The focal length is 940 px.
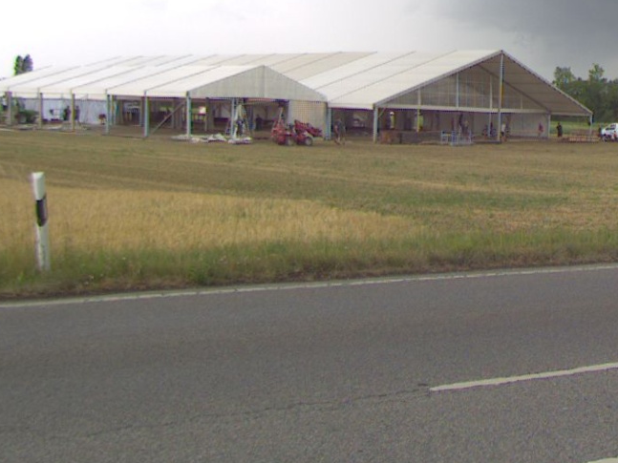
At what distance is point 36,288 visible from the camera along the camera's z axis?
8.97 m

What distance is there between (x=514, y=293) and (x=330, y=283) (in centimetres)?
178

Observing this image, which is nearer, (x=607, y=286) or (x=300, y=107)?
(x=607, y=286)

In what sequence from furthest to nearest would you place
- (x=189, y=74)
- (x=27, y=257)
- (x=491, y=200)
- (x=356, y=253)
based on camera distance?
(x=189, y=74), (x=491, y=200), (x=356, y=253), (x=27, y=257)

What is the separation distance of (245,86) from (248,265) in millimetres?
59056

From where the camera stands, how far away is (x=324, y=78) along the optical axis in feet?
258

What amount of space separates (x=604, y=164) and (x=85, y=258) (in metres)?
37.7

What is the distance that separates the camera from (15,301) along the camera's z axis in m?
8.41

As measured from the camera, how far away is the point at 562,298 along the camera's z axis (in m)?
8.20

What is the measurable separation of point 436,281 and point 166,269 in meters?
2.59

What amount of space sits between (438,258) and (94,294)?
3757mm

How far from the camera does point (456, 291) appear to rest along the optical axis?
8534 mm

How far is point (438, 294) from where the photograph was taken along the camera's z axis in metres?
8.55

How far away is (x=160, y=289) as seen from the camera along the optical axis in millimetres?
8780

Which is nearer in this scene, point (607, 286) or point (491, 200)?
point (607, 286)

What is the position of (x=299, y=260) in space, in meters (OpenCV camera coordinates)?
(-0.08, 0.28, 10.01)

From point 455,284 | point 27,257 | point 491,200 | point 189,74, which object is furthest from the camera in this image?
point 189,74

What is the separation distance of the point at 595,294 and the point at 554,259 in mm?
2245

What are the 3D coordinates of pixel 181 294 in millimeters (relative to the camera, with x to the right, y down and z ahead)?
(-1053, 512, 8597)

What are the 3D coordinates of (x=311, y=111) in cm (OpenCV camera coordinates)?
(34, -879, 7230)

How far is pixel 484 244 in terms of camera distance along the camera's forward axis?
1088 cm

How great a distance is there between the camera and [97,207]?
54.3ft

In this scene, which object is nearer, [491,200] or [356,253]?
[356,253]
